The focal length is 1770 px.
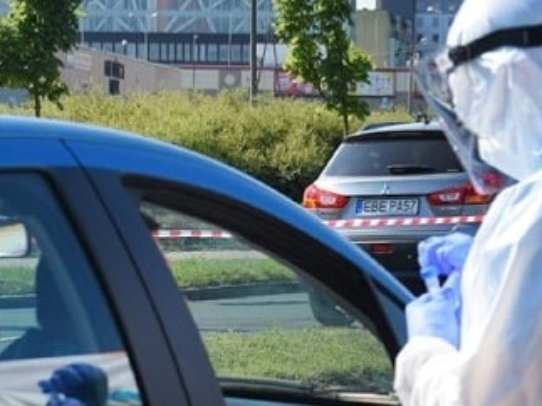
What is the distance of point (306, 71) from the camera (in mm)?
37851

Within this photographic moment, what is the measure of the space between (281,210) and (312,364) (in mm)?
796

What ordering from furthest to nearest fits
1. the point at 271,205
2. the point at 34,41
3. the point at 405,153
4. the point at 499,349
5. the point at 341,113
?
the point at 341,113 > the point at 34,41 > the point at 405,153 > the point at 271,205 > the point at 499,349

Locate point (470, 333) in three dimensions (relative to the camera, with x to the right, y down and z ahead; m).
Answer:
(0.33, 0.21, 2.89)

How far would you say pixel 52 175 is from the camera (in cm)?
298

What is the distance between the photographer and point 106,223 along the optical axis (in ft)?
9.88

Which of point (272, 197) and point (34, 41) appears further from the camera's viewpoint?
point (34, 41)

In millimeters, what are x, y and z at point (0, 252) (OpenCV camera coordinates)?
(-460, 85, 3034)

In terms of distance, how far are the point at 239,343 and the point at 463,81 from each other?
52.5 inches

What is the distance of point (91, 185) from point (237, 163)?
37676 millimetres

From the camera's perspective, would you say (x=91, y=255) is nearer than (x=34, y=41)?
Yes

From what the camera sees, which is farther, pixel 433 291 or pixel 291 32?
pixel 291 32

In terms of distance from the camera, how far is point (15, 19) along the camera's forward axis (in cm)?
3252

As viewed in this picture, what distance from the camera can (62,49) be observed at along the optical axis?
108 ft

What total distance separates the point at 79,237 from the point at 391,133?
1403cm

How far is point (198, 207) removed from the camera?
10.9 ft

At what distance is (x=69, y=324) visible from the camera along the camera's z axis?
302 centimetres

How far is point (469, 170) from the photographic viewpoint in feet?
11.1

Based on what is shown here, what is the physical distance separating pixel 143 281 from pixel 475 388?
0.60 meters

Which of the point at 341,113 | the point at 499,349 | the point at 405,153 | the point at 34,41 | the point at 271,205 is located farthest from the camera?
the point at 341,113

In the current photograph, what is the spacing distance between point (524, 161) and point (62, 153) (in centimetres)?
80

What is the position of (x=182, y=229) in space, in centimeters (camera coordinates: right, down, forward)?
(-17, 5, 334)

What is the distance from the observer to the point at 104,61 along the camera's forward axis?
212 ft
